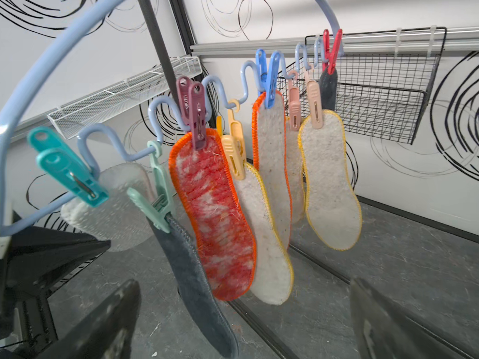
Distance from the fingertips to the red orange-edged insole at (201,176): 10.8 centimeters.
